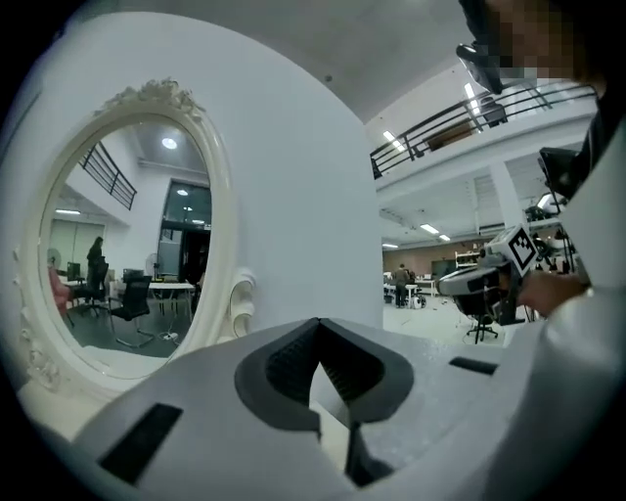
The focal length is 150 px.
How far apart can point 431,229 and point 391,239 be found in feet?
4.705

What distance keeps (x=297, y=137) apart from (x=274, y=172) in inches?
7.18

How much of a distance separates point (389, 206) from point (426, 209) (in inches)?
43.70

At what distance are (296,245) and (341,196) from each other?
0.255 meters

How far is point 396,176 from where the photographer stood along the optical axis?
90.45 inches

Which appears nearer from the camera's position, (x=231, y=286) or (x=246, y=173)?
(x=231, y=286)

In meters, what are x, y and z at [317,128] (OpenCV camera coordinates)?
(0.006, -0.460, 0.479)

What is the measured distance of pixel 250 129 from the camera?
33.3 centimetres

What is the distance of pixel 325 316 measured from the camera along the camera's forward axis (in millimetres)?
402

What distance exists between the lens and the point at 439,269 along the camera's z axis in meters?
4.564

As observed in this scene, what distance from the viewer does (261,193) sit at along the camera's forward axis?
1.116ft

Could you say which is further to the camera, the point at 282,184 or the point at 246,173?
the point at 282,184

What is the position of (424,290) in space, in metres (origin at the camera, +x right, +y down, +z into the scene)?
(4.189, 1.657, 4.848)

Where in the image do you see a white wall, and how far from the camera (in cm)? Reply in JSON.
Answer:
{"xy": [294, 197], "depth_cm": 39.3}

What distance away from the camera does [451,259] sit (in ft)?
14.309

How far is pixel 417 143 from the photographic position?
2.411 m

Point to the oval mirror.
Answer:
(128, 246)

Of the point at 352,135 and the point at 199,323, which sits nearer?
the point at 199,323

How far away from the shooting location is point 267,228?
0.341m
